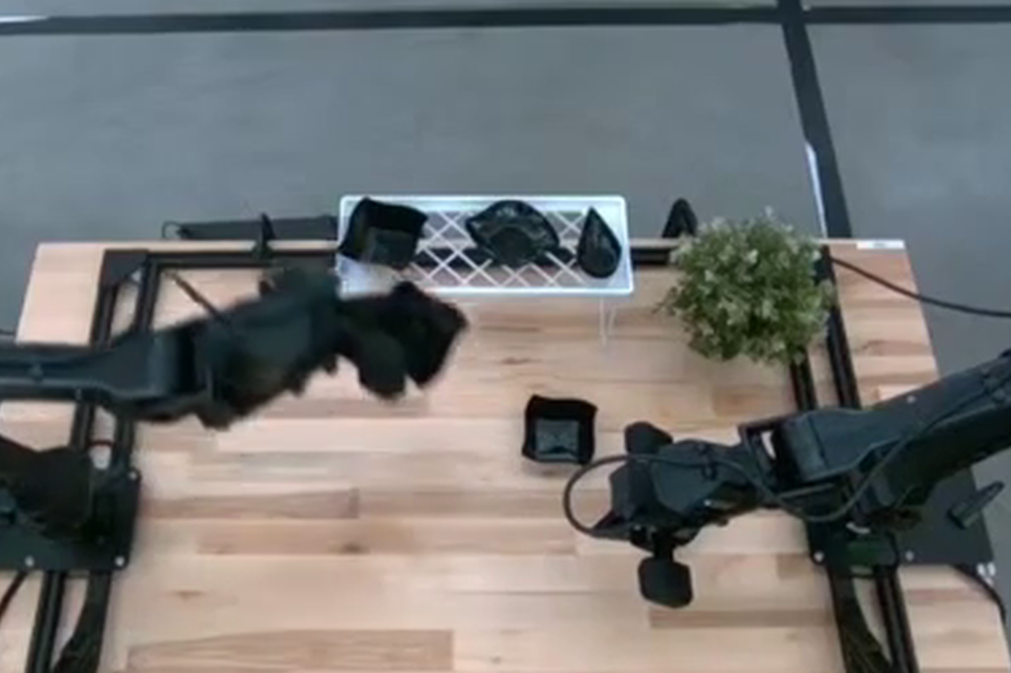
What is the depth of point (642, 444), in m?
0.89
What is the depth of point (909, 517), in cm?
91.3
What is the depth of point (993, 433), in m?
0.79
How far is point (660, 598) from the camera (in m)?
0.82
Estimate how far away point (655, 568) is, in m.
0.82
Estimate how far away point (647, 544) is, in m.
0.86
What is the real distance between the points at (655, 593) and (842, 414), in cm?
23.6
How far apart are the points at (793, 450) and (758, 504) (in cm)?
6.4
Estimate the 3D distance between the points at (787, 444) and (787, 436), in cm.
0.7
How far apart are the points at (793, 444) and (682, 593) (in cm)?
18.1
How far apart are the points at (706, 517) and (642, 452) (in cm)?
9.8
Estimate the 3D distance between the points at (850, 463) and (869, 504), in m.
0.20
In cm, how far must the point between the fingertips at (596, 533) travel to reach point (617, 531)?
4.2
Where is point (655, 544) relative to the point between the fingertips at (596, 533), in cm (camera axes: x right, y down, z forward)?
4.5, -0.5, -8.4
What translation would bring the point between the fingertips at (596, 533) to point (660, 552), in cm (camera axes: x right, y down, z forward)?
5.1, 0.4, -8.3
